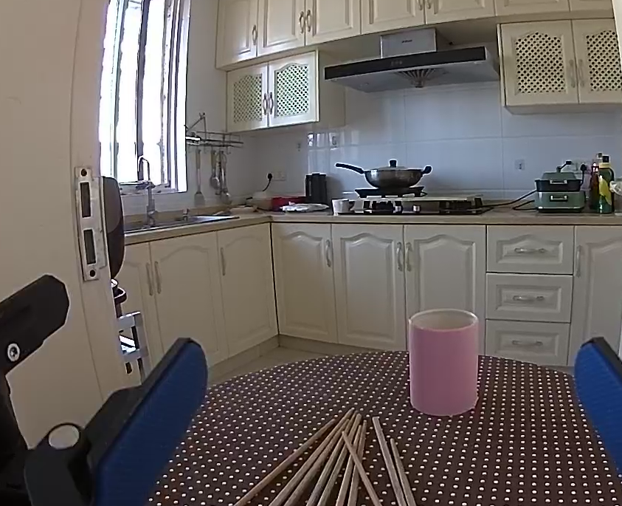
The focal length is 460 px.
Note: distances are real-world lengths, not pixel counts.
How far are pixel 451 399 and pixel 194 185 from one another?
8.355ft

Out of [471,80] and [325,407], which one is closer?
[325,407]

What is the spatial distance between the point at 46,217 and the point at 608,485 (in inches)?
24.69

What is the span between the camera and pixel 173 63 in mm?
2602

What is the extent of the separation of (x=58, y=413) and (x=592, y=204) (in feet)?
6.983

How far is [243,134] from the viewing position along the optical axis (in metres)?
3.050

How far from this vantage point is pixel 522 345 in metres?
1.878

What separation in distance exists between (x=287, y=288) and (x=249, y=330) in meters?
0.325

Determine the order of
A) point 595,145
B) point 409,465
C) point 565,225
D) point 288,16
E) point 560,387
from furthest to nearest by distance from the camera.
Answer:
point 288,16
point 595,145
point 565,225
point 560,387
point 409,465

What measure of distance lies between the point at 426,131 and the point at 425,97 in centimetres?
20.0

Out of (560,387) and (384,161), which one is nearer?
(560,387)

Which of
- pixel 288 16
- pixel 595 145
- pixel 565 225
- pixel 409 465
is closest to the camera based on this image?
pixel 409 465

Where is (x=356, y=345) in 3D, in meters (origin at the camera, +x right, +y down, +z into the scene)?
(0.228, 0.487, 2.376)

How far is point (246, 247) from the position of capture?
2.392m

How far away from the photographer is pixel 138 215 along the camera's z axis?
2.408 m

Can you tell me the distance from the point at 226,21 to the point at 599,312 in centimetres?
276.9

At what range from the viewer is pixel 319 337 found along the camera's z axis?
2.497m

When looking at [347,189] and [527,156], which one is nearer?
[527,156]

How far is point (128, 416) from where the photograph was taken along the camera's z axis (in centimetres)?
8.3

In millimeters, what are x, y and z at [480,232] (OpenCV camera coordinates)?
(739, -85, 1906)

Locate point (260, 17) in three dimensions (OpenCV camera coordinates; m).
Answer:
(-0.362, -1.442, 2.575)

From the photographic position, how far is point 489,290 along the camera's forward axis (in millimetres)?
1922

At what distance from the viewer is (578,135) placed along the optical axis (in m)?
1.983
